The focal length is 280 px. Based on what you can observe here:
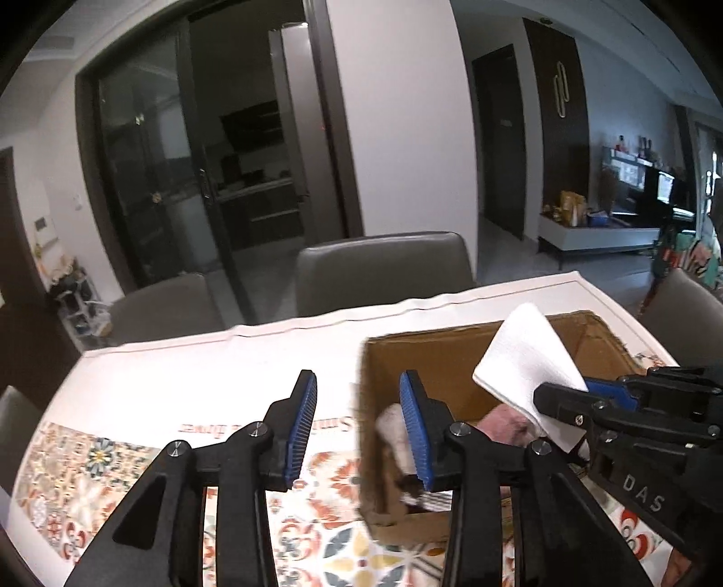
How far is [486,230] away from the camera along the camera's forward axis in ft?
9.16

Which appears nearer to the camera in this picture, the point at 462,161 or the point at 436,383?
the point at 436,383

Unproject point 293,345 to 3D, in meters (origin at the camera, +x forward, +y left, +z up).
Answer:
(0.473, 0.114, -0.066)

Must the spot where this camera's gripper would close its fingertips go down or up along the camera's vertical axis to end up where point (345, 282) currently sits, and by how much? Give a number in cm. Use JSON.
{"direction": "up", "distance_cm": 8.4}

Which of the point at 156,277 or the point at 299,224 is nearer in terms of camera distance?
the point at 156,277

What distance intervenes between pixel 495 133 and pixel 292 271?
8.606 feet

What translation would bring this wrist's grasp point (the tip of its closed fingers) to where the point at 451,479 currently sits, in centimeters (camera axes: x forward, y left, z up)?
(-6.8, -2.6, -1.3)

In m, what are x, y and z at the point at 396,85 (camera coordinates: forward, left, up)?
(0.902, -0.165, 0.949)

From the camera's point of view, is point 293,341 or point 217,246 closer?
point 293,341

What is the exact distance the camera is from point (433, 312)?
0.49 metres

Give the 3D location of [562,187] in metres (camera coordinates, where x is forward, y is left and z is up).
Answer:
(1.834, -1.842, 1.084)

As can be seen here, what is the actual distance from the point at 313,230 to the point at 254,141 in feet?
7.21

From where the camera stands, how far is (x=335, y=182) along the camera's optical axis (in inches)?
48.01

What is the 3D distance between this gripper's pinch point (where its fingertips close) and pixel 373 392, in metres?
0.10

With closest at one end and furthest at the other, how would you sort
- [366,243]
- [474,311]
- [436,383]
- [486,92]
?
1. [436,383]
2. [474,311]
3. [366,243]
4. [486,92]

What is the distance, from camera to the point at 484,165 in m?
2.79

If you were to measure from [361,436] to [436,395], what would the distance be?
0.429 feet

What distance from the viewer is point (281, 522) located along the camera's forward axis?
21.9 cm

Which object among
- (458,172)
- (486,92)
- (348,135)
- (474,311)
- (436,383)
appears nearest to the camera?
(436,383)

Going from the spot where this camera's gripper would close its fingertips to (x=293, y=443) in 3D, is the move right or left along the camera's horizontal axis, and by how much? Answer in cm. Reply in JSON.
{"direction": "left", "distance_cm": 1.9}

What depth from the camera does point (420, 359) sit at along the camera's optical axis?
232mm

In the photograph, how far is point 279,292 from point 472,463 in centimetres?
215.8

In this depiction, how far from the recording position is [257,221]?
3.00 meters

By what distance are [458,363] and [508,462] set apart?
0.18m

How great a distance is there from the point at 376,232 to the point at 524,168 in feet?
6.40

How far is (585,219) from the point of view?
1681 mm

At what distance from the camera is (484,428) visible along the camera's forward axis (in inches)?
8.75
